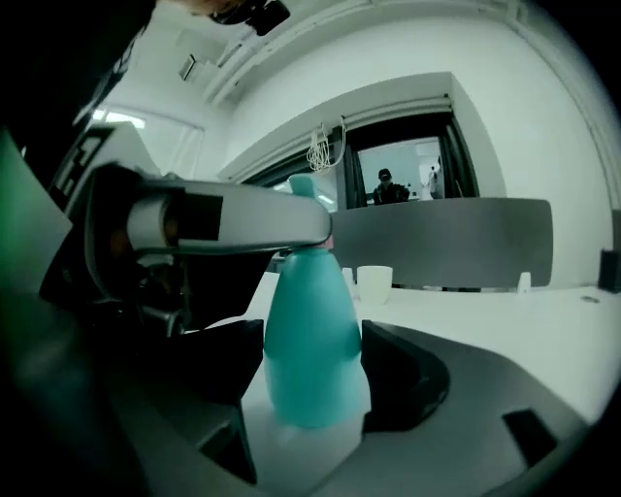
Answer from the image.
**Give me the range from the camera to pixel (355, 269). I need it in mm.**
Approx. 462 mm

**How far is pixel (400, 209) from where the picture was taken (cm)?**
Approx. 36.6 cm

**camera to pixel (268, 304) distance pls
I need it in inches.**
Approx. 13.1 in

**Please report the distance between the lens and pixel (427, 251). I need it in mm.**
Approx. 333 mm

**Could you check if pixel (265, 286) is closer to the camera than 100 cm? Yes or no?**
Yes

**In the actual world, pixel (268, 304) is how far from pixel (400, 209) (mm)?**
Approx. 429 mm

